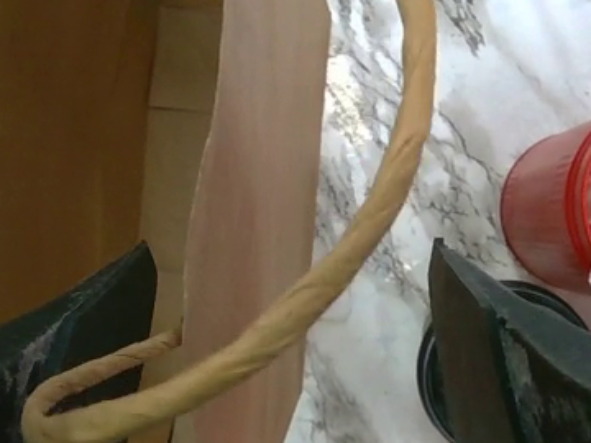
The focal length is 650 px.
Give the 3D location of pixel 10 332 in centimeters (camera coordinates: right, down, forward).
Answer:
(-4.3, 1.7, 10.0)

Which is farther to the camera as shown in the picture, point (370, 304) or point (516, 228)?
point (370, 304)

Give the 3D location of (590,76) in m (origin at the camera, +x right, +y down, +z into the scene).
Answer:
(0.199, -0.098, 0.422)

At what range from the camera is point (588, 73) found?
0.42m

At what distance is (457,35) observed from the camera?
42.9cm

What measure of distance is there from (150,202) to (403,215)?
0.564 ft

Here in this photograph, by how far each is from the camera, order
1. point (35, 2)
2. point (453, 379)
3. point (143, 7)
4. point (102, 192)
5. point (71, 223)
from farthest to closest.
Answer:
1. point (143, 7)
2. point (102, 192)
3. point (71, 223)
4. point (35, 2)
5. point (453, 379)

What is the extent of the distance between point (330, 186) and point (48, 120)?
7.67 inches

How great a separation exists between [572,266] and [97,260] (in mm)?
259

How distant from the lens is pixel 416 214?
43.1 cm

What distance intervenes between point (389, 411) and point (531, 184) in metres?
0.18

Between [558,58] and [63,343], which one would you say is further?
[558,58]

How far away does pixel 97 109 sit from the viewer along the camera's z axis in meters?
0.36

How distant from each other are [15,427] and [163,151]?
14.63 inches

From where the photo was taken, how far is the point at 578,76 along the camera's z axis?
423 millimetres

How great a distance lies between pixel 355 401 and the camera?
17.12 inches

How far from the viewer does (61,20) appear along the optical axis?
303 millimetres

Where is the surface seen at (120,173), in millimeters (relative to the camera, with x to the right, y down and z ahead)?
(-108, -30, 402)

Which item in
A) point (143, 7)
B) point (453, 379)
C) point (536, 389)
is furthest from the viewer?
point (143, 7)

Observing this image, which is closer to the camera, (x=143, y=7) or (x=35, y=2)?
(x=35, y=2)

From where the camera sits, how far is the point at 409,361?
0.43 meters

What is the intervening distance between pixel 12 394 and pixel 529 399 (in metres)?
0.07

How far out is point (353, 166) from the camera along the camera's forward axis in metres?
0.43
